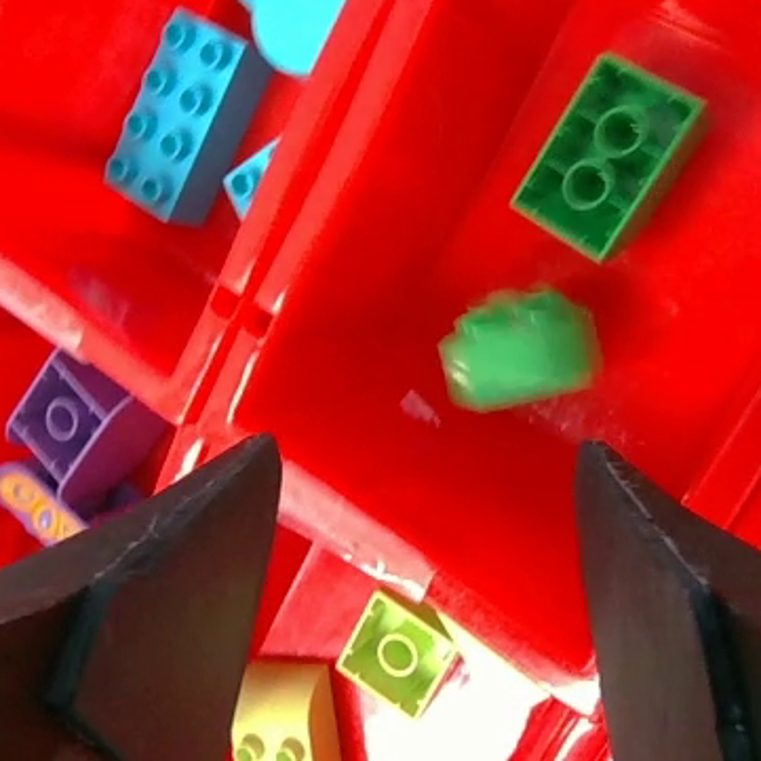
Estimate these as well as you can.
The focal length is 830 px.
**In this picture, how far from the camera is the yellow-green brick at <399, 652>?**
26 centimeters

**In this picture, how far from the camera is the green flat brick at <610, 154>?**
22 centimeters

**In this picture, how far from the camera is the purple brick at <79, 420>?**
27 centimeters

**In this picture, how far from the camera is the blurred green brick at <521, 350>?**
21 centimeters

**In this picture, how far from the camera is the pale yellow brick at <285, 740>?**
28 centimeters

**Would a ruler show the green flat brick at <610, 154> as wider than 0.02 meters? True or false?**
true

